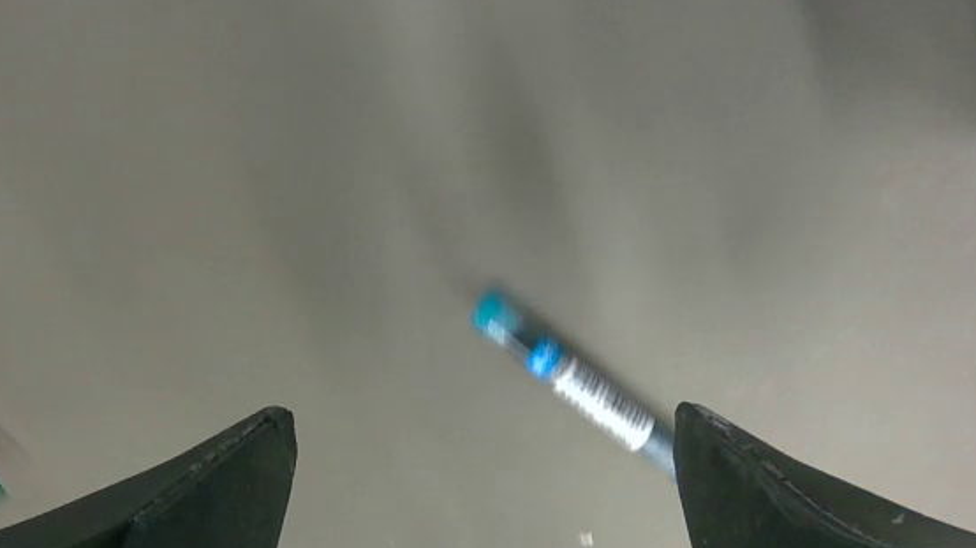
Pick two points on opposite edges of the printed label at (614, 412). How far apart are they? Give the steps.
Physical span ≈ 3.3 cm
Opposite edges: (562, 371), (647, 439)
Span in pixels = √((647 - 562)² + (439 - 371)²) = 109 px
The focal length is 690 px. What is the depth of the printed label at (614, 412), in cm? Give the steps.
Depth = focal length × physical span / span in pixels = 690 × 3.3 / 109 = 20.9 cm
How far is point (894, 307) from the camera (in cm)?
17.1
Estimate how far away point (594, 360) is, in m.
0.196
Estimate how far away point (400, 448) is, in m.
0.225
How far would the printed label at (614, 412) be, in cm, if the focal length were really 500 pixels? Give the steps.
Depth = focal length × physical span / span in pixels = 500 × 3.3 / 109 = 15.1 cm
